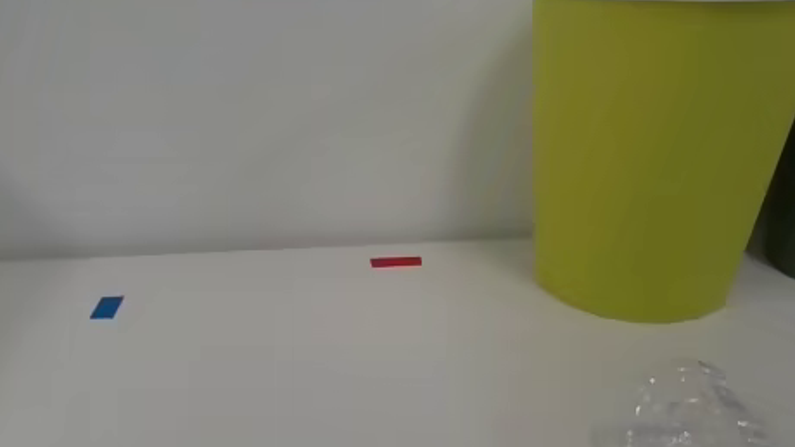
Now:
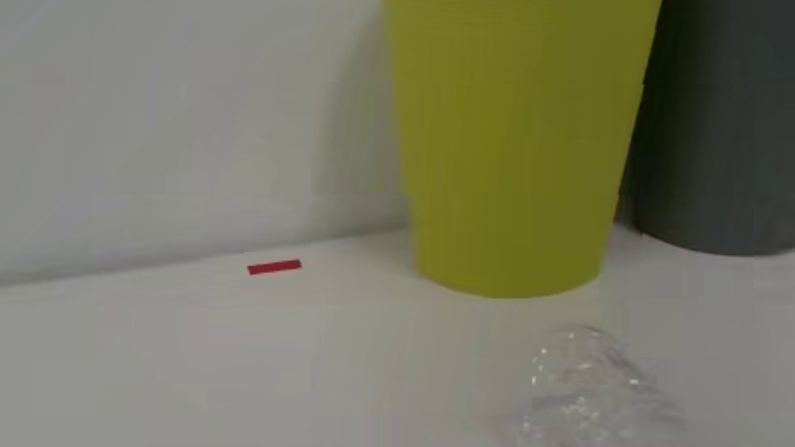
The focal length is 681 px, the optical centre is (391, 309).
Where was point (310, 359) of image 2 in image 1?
[421, 357]
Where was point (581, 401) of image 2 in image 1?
[685, 435]
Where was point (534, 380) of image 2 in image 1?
[639, 409]
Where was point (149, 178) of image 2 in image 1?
[291, 168]
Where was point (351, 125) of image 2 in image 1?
[486, 132]
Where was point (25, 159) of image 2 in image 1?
[185, 142]
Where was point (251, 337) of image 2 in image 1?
[368, 328]
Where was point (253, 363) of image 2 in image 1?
[368, 353]
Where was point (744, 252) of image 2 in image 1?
out of view
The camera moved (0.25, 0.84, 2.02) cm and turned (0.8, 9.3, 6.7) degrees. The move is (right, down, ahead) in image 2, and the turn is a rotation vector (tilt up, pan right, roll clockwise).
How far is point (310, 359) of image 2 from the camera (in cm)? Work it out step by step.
Match in image 1: (421, 357)
Lens distortion: small
Corrected for the turn = (421, 357) rotated by (-0.8, -9.3, -6.7) degrees = (316, 369)
Shift in y = 369 - 359 = 10 px
Pixels from centre = 369 - 309 = 60 px
Depth = (focal length * move down - pixels from centre * move ahead) / shift = (681 * 0.84 - 60 * 2.02) / 10 = (572.04 - 121.2) / 10 = 450.84 / 10 = 45.1 cm
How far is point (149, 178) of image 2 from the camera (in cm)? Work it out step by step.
Match in image 1: (291, 168)
Lens distortion: small
Corrected for the turn = (291, 168) rotated by (-0.8, -9.3, -6.7) degrees = (159, 192)
Shift in y = 192 - 178 = 14 px
Pixels from centre = 192 - 309 = -117 px
Depth = (focal length * move down - pixels from centre * move ahead) / shift = (681 * 0.84 - (-117) * 2.02) / 14 = (572.04 - (-236.34)) / 14 = 808.38 / 14 = 57.7 cm
